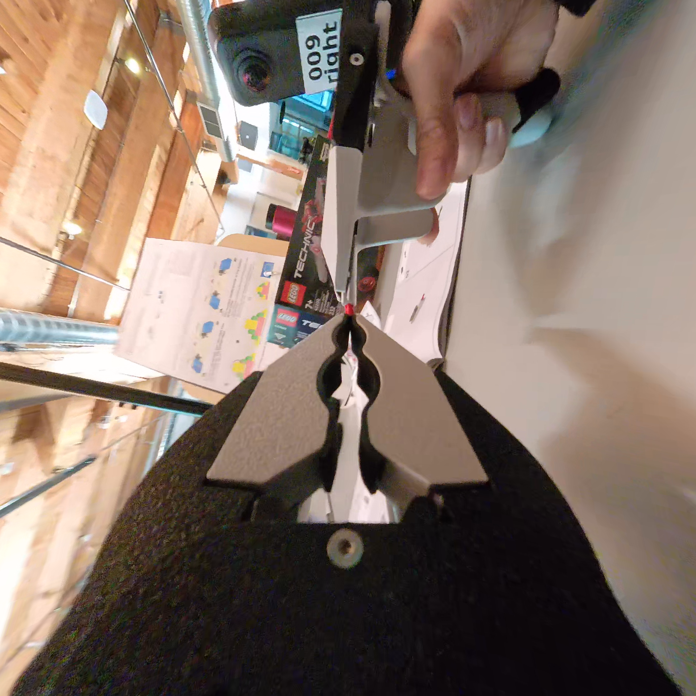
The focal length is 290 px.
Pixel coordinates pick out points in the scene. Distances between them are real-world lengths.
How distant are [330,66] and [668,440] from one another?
0.846 ft

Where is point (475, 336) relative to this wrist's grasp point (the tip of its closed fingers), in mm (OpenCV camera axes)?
(82, 7, 37)

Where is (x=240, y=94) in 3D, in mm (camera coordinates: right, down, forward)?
(-70, -166, 192)

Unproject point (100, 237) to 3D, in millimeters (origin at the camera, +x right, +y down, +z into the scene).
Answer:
(-3217, -1430, 3797)

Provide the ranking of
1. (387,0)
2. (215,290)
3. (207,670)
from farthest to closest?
(215,290) > (387,0) > (207,670)

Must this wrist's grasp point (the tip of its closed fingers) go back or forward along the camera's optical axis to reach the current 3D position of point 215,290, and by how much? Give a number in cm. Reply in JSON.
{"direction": "forward", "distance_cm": 44.1}

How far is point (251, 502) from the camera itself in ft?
0.199

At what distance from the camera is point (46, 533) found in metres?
4.237

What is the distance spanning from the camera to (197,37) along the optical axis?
357.6 cm

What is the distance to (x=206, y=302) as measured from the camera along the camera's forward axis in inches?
23.50

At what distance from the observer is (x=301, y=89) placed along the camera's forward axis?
19.9 cm

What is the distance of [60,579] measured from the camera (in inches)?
179.36

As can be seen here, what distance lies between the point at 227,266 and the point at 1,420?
4.391 m

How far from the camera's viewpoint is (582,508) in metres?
0.107

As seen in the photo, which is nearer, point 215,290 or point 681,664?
point 681,664

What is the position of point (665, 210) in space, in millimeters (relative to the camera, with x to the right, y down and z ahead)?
(113, -49, 104)

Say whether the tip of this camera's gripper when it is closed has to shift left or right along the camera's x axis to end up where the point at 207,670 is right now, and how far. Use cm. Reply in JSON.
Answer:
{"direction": "left", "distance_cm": 1.8}

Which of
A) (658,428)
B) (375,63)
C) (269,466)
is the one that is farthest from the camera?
(375,63)

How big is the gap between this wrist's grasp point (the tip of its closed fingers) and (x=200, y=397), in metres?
0.527

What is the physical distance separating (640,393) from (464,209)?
7.59 inches

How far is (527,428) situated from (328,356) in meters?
0.103

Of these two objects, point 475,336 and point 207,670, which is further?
point 475,336

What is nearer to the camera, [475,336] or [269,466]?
[269,466]

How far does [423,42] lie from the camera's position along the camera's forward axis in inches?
5.08

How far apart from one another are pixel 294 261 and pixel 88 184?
4.683 metres

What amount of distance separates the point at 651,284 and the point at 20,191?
417.8cm

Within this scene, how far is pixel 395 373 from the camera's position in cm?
9.6
